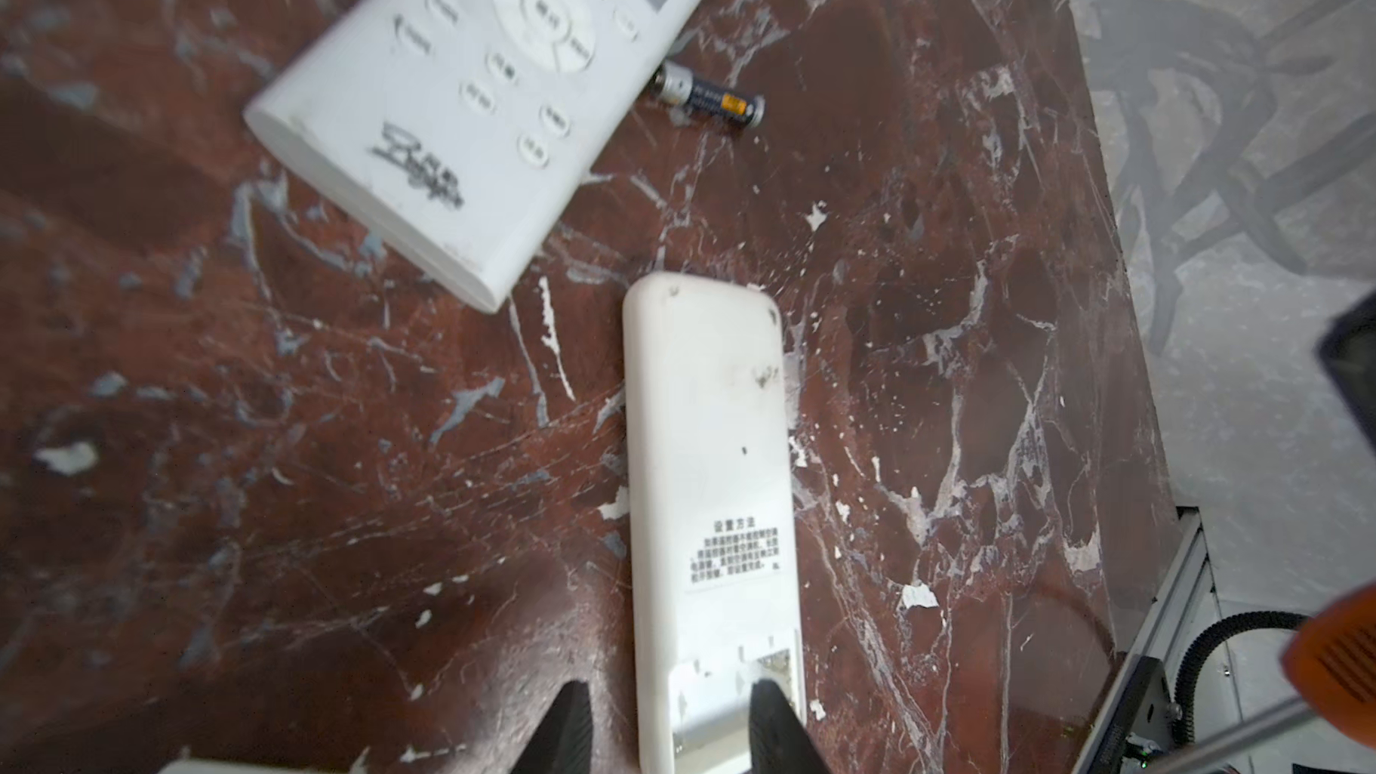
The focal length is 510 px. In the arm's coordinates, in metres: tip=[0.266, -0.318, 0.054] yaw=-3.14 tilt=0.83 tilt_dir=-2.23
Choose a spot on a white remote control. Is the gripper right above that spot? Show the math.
White remote control: at (444, 113)
Where the gripper would land: (565, 656)
Offset right in the image ≈ -0.041 m
Offset up in the image ≈ 0.115 m
Image right, in the arm's axes = (cos(yaw), sin(yaw)) = (cos(-3.14), sin(-3.14)) = (-1.000, -0.002)
Image up, in the arm's axes = (-sin(yaw), cos(yaw)) = (0.002, -1.000)
Move = offset right × image right + offset up × image up = -0.041 × (-1.000, -0.002) + 0.115 × (0.002, -1.000) = (0.041, -0.115) m
Goal = tip + move = (0.266, -0.318) + (0.041, -0.115) = (0.307, -0.433) m
Length of the move = √(0.041² + (-0.115)²) = 0.122 m
Lined up (within 0.02 m)? 0.122 ≥ 0.02, so no
